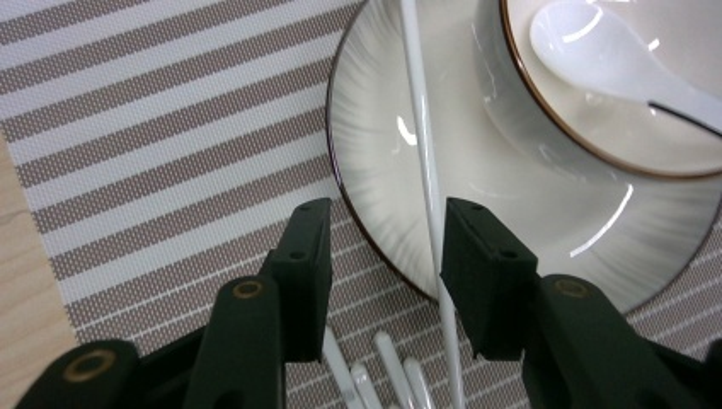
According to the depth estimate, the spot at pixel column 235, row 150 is 18cm from the camera.
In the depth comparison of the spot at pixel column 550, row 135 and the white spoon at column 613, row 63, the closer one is the spot at pixel column 550, row 135.
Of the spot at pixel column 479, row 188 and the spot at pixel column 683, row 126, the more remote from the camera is the spot at pixel column 479, row 188.
